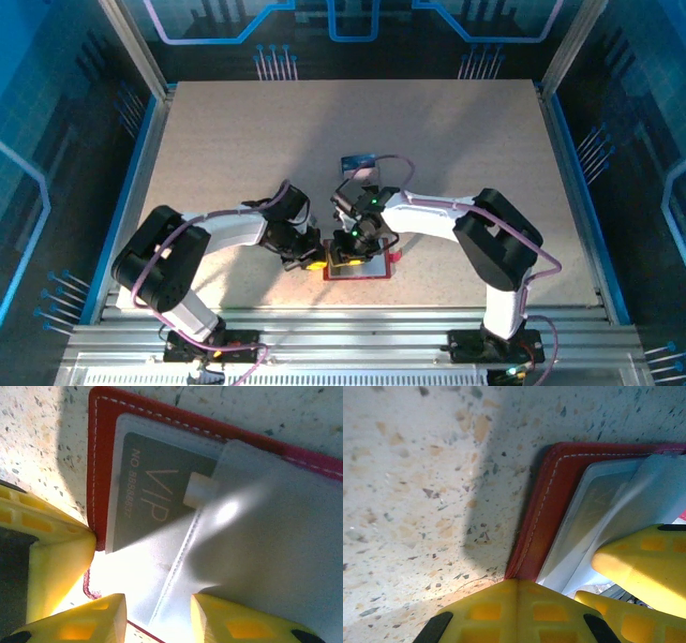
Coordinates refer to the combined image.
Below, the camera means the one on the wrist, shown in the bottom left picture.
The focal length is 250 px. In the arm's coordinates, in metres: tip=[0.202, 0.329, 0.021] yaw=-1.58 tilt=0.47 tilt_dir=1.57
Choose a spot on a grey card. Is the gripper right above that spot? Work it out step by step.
Grey card: at (148, 487)
Where the gripper would land: (165, 597)
Offset right in the picture ≈ -0.005 m
Offset up in the picture ≈ 0.045 m
Picture right, in the arm's axes = (cos(yaw), sin(yaw)) = (cos(-1.58), sin(-1.58)) = (-0.009, -1.000)
Picture up, in the arm's axes = (-sin(yaw), cos(yaw)) = (1.000, -0.009)
Move = offset right × picture right + offset up × picture up = -0.005 × (-0.009, -1.000) + 0.045 × (1.000, -0.009) = (0.045, 0.005) m
New position = tip + move = (0.202, 0.329) + (0.045, 0.005) = (0.247, 0.334) m
Length of the move = √(0.045² + 0.005²) = 0.045 m
Lined up (within 0.02 m)? 0.045 ≥ 0.02, so no
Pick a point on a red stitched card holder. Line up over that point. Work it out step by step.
Red stitched card holder: at (99, 455)
Where the gripper would land: (165, 597)
Offset right in the picture ≈ -0.025 m
Offset up in the picture ≈ 0.053 m
Picture right, in the arm's axes = (cos(yaw), sin(yaw)) = (cos(-1.58), sin(-1.58)) = (-0.009, -1.000)
Picture up, in the arm's axes = (-sin(yaw), cos(yaw)) = (1.000, -0.009)
Move = offset right × picture right + offset up × picture up = -0.025 × (-0.009, -1.000) + 0.053 × (1.000, -0.009) = (0.053, 0.025) m
New position = tip + move = (0.202, 0.329) + (0.053, 0.025) = (0.255, 0.354) m
Length of the move = √(0.053² + 0.025²) = 0.059 m
Lined up to begin with (within 0.02 m)? 0.059 ≥ 0.02, so no
